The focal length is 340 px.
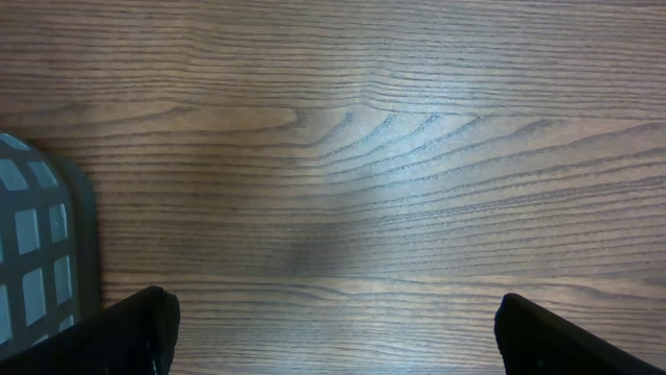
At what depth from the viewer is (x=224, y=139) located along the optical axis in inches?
9.53

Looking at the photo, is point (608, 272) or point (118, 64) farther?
point (608, 272)

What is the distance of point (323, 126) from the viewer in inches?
9.59

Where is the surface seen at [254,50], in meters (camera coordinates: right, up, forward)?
(-0.057, 0.097, 0.237)

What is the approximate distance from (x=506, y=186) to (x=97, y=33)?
313 mm

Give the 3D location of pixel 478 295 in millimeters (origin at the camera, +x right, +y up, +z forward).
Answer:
(110, -82, 259)

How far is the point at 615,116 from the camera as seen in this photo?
250 millimetres

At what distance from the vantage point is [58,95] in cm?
23.5

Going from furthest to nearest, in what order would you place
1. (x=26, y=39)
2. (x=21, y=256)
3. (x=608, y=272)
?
(x=608, y=272) > (x=26, y=39) > (x=21, y=256)

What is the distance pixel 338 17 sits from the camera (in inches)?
9.34

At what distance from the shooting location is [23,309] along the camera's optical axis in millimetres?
162

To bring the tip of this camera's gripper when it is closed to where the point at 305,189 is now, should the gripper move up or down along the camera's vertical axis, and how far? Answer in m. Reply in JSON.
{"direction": "up", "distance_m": 0.033}

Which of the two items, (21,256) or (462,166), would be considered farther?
(462,166)

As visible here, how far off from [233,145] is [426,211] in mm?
149

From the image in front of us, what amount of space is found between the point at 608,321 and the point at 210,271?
0.311 m

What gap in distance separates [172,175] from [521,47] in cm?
26.9

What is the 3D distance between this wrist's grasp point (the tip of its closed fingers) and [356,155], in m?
0.162

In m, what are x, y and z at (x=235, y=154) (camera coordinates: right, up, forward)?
(-0.071, 0.024, 0.243)

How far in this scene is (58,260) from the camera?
7.45 inches

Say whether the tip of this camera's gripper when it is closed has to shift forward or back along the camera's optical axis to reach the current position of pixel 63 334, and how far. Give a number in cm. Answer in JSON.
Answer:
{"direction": "back", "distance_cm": 3.0}

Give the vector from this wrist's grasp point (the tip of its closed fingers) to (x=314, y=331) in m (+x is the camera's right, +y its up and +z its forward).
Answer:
(-0.014, -0.075, 0.162)

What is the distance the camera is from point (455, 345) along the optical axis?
10.33 inches

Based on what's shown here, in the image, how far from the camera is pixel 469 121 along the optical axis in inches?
9.71

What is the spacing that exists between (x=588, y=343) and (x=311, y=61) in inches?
8.71

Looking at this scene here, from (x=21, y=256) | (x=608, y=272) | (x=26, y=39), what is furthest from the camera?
(x=608, y=272)

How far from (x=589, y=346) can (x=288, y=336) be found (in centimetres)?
22.6

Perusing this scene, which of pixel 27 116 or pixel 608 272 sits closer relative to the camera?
pixel 27 116
